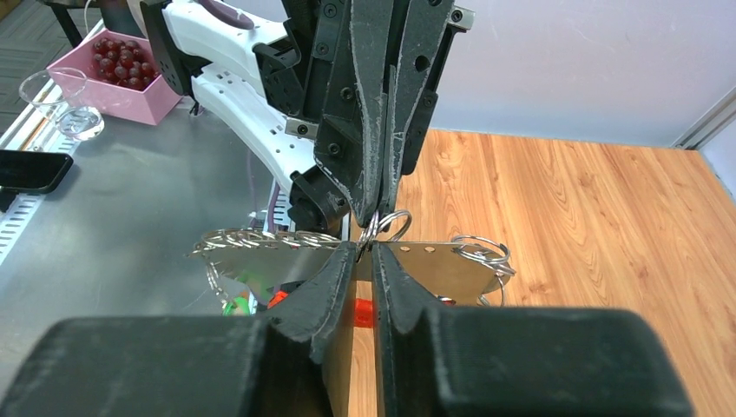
1. Point 279,160 and point 279,351: which is further from the camera? Use a full sentence.
Of point 279,160 and point 279,351, the one with the larger depth is point 279,160.
2. Point 526,108 and point 274,171: which is further from the camera? Use a full sentence.
Of point 526,108 and point 274,171, the one with the larger depth is point 526,108.
3. Point 55,219 and point 24,49: which is further from the camera? Use a full sentence.
Of point 55,219 and point 24,49, the one with the larger depth is point 24,49.
4. what depth is point 599,47 at
A rough figure will do. Use a full sentence.
Looking through the camera, point 599,47 is about 25 inches away.
